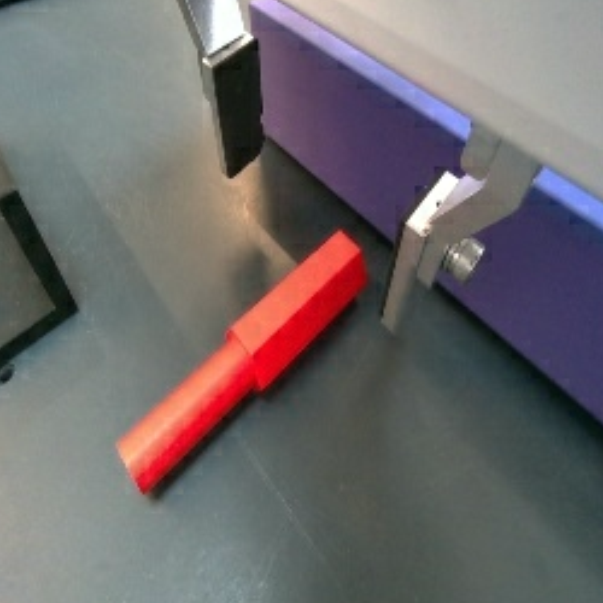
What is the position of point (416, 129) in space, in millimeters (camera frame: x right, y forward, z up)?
(42, 139, 48)

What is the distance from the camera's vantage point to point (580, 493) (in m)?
0.125

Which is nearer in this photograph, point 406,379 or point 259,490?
point 259,490

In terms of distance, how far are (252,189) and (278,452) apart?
10.6cm

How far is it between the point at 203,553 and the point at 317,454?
0.043 meters

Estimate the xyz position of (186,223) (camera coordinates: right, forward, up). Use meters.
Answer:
(-0.056, 0.181, 0.029)

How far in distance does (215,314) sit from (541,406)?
12.8 cm

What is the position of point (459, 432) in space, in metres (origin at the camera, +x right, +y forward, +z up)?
(0.056, 0.134, -0.035)

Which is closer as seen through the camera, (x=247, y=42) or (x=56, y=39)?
(x=247, y=42)

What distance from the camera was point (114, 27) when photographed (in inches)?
10.99

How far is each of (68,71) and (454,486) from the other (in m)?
0.291

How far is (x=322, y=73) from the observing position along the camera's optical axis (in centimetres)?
16.1

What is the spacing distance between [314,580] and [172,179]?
0.514 feet

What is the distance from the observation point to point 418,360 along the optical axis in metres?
0.148

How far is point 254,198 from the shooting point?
0.190 meters

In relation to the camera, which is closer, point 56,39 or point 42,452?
point 42,452

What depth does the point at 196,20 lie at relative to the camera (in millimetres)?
139

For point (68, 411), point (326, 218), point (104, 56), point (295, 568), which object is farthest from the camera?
point (104, 56)

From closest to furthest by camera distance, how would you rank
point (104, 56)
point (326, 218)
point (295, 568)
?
point (295, 568) → point (326, 218) → point (104, 56)

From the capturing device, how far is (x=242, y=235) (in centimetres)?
17.8

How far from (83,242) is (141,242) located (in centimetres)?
2.8

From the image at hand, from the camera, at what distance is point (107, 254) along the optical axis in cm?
17.0

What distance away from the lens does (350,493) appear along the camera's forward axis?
123 mm
